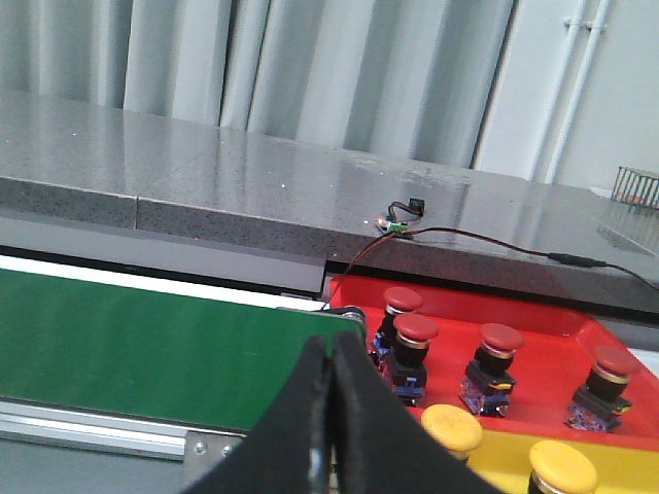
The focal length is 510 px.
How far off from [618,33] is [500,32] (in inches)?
9.67

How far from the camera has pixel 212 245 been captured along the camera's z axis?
0.590 metres

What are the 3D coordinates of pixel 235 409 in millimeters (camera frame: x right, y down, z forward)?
(-54, 104, 303)

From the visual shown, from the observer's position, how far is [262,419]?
0.079m

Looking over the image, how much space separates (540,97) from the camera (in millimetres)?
1148

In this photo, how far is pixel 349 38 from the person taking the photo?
1.124 m

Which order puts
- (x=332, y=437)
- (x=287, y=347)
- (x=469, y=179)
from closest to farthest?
(x=332, y=437), (x=287, y=347), (x=469, y=179)

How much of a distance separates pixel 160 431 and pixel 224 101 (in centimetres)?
96.8

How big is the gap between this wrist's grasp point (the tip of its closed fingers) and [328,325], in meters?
0.301

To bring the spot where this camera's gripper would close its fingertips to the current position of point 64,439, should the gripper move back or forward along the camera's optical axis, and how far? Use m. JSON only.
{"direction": "forward", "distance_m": 0.171}

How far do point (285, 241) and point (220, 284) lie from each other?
10.5cm

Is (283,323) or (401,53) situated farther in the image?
(401,53)

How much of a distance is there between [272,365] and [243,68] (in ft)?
2.963

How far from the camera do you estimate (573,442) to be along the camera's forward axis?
0.387 meters

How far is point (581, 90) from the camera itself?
112.6cm

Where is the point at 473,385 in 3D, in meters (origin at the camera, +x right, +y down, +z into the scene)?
(0.129, 0.132, 0.447)

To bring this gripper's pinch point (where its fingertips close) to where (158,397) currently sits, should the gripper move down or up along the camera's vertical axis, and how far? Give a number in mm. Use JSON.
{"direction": "down", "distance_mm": 64}

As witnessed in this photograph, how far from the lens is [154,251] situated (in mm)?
597

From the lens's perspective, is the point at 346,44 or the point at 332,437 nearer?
the point at 332,437

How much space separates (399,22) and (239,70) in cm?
37.3

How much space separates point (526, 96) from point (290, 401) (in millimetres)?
1209

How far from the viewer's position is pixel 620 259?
661 millimetres

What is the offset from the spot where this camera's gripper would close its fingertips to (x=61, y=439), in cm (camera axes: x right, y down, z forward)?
(-15.2, 8.3, 17.1)

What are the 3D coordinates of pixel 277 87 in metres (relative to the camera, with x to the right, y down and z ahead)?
(-0.111, -0.334, 1.156)

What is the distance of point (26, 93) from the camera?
1128mm

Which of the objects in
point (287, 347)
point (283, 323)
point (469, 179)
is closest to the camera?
point (287, 347)

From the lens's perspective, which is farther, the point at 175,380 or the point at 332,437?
the point at 175,380
